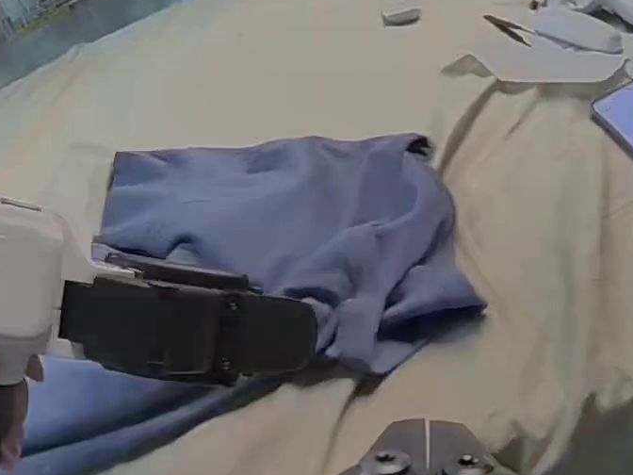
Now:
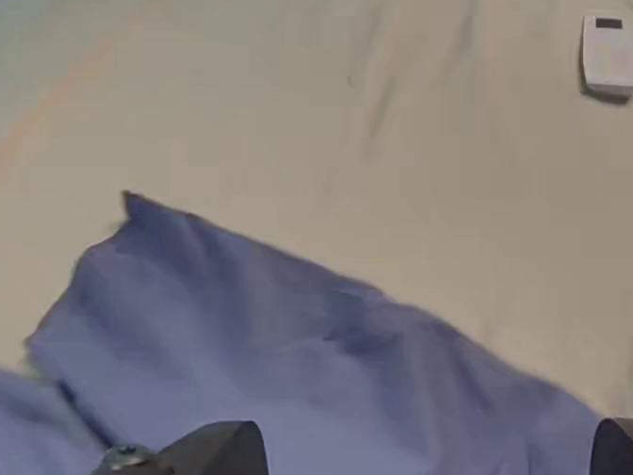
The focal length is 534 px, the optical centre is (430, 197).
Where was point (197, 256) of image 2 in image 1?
[157, 167]
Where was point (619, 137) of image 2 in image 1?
[412, 39]
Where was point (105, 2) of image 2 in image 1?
[34, 94]
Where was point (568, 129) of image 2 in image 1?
[377, 43]
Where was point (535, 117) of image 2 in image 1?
[355, 44]
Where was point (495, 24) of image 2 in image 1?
[322, 12]
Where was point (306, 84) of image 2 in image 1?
[203, 79]
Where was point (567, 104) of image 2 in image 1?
[375, 33]
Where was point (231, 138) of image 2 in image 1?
[161, 119]
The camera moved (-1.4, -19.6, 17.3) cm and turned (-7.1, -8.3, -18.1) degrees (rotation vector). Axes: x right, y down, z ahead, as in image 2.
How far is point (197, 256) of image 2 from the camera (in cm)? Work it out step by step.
Match in image 1: (157, 167)
Lens distortion: too large to triangulate
Depth ≈ 32.2 cm
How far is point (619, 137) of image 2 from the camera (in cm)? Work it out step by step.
Match in image 1: (412, 39)
Lens distortion: too large to triangulate
Depth ≈ 39.5 cm
